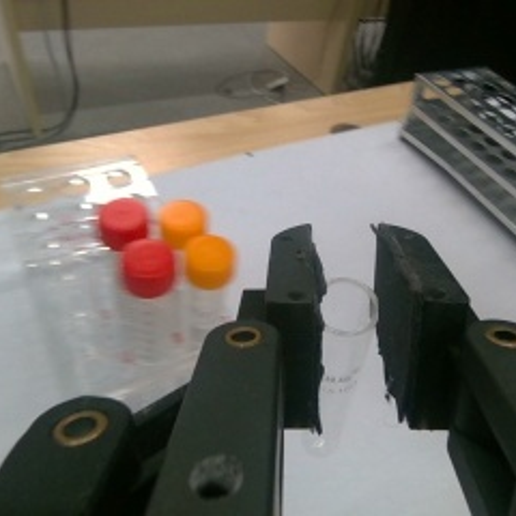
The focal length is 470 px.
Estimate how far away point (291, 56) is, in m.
2.146
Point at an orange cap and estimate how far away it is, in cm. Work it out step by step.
Pixel: (209, 250)
Opposite edges: (209, 235), (209, 289)
Span in the image = 289 − 235 = 54 px
Real span ≈ 2.2 cm
Depth = focal length × real span ÷ span in the image = 470 × 2.2 ÷ 54 = 19.1 cm
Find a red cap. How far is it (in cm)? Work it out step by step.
Pixel: (149, 267)
Opposite edges: (143, 297), (151, 242)
Span in the image = √((151 − 143)² + (297 − 242)²) = 56 px
Real span ≈ 2.1 cm
Depth = focal length × real span ÷ span in the image = 470 × 2.1 ÷ 56 = 17.6 cm
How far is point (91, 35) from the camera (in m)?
2.047
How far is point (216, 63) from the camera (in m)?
2.055
